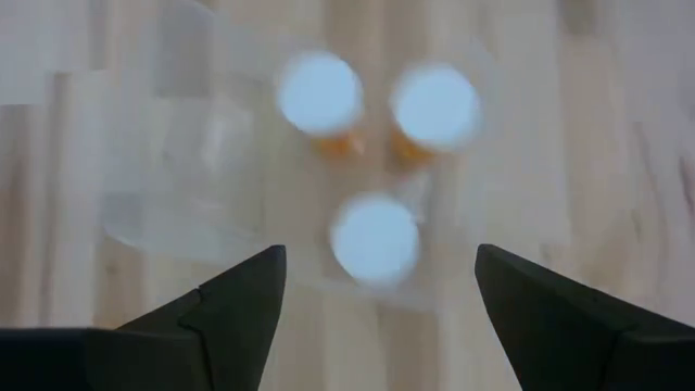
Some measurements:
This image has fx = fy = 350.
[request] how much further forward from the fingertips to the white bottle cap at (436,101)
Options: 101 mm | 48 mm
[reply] 101 mm
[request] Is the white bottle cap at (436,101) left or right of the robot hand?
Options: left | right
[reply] right
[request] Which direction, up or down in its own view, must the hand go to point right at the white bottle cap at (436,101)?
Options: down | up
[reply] up
